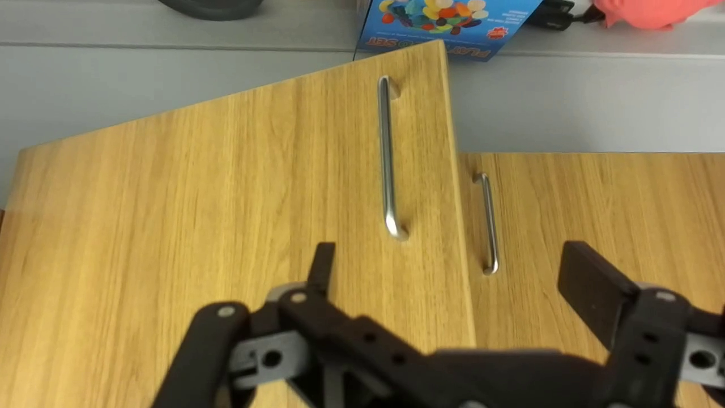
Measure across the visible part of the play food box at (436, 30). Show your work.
Actual size ≈ 28.2 cm
Opposite edges: (361, 30), (516, 30)
Apparent size = 516 - 361 = 155 px
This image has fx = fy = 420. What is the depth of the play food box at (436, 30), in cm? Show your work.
Distance = focal length * actual size / apparent size = 420 * 28.2 / 155 = 76.4 cm
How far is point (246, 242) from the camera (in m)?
0.315
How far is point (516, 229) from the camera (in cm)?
45.2
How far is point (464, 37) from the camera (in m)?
0.778
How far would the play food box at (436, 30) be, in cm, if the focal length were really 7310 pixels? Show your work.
Distance = focal length * actual size / apparent size = 7310 * 28.2 / 155 = 1329.9 cm
